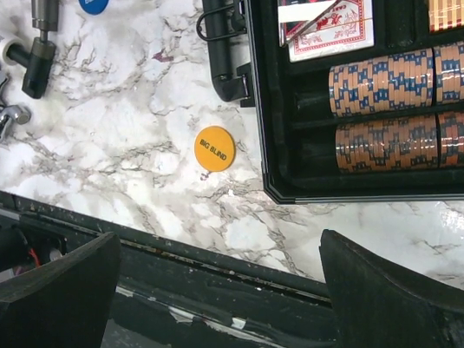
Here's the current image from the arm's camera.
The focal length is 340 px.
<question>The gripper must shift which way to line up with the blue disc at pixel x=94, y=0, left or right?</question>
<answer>left</answer>
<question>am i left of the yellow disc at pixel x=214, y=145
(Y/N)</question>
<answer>N</answer>
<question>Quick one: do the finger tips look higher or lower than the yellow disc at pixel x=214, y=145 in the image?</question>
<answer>lower</answer>
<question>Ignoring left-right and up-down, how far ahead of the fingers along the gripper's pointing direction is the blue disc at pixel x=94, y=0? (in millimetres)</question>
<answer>342 millimetres</answer>
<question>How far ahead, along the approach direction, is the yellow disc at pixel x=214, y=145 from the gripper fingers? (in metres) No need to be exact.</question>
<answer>0.19 metres</answer>
